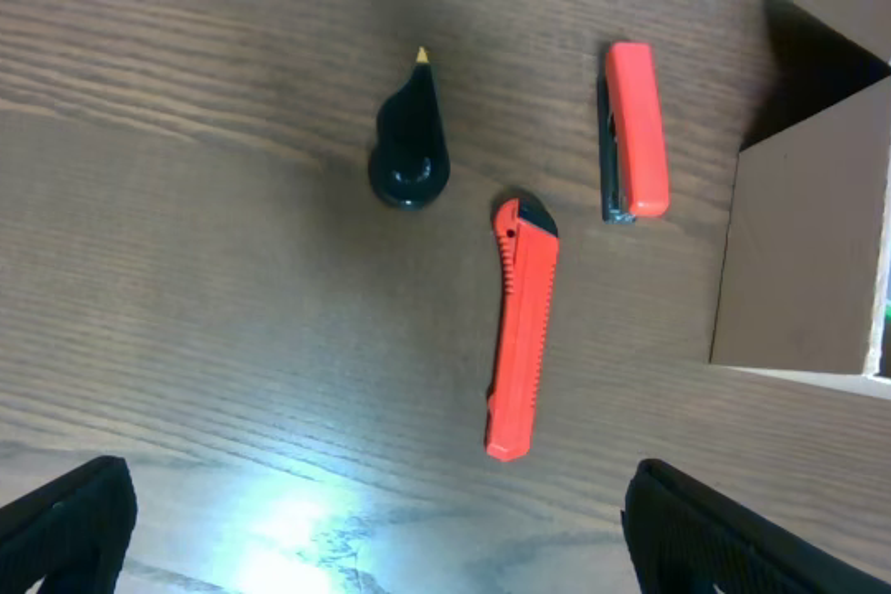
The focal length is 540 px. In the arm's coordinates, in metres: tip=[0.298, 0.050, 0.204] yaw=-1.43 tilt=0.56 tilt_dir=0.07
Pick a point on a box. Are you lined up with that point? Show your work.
Box: at (802, 329)
Where the gripper would land: (355, 395)
Error right in the picture ~ 0.218 m
Error up in the picture ~ 0.037 m
Picture right, in the arm's axes = (cos(yaw), sin(yaw)) = (cos(-1.43), sin(-1.43)) = (0.140, -0.990)
Picture up, in the arm's axes = (-sin(yaw), cos(yaw)) = (0.990, 0.140)
Move = error right * picture right + error up * picture up = 0.218 * (0.140, -0.990) + 0.037 * (0.990, 0.140) = (0.067, -0.211) m
New position = tip + move = (0.298, 0.050) + (0.067, -0.211) = (0.365, -0.161) m
Length of the move = sqrt(0.067**2 + (-0.211)**2) = 0.221 m
Lined up (within 0.02 m)? 0.221 >= 0.02, so no
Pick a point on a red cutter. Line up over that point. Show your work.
Red cutter: at (523, 223)
Where the gripper would land: (355, 395)
Error right in the picture ~ 0.095 m
Error up in the picture ~ 0.099 m
Picture right, in the arm's axes = (cos(yaw), sin(yaw)) = (cos(-1.43), sin(-1.43)) = (0.140, -0.990)
Picture up, in the arm's axes = (-sin(yaw), cos(yaw)) = (0.990, 0.140)
Move = error right * picture right + error up * picture up = 0.095 * (0.140, -0.990) + 0.099 * (0.990, 0.140) = (0.111, -0.080) m
New position = tip + move = (0.298, 0.050) + (0.111, -0.080) = (0.409, -0.030) m
Length of the move = sqrt(0.111**2 + (-0.080)**2) = 0.137 m
Lined up to begin with (within 0.02 m)? 0.137 >= 0.02, so no
